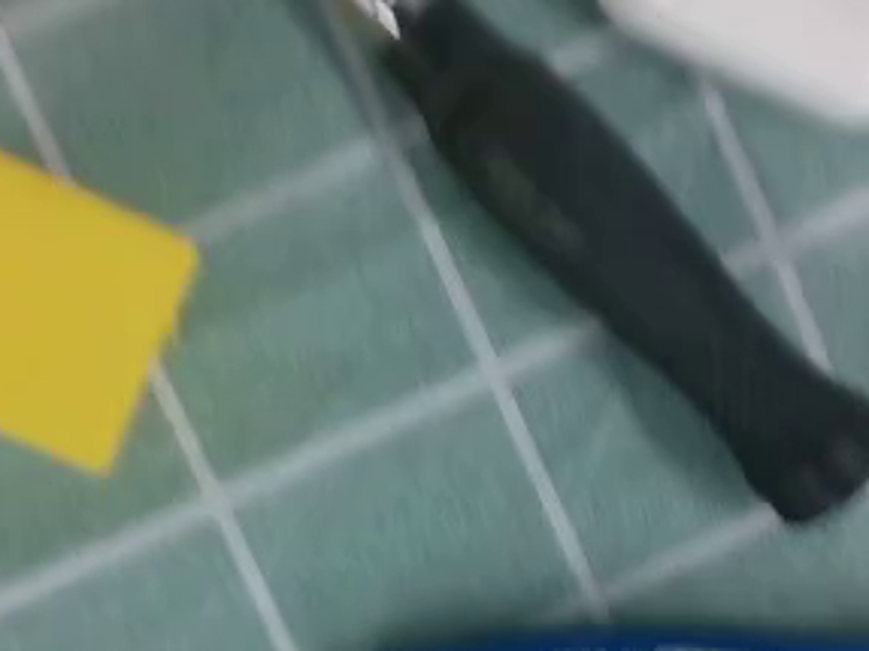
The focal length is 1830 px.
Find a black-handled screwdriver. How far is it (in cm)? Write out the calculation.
Position in the image: (531, 149)
Edges: (475, 194), (578, 96)
Size in the image = √((578 − 475)² + (194 − 96)²) = 142 px
Real size ≈ 2.0 cm
Depth = focal length × real size ÷ size in the image = 1830 × 2.0 ÷ 142 = 25.8 cm
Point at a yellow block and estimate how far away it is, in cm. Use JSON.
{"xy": [40, 292], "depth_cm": 24.4}
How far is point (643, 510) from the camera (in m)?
0.290
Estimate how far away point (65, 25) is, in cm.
27.8
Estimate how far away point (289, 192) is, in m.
0.282
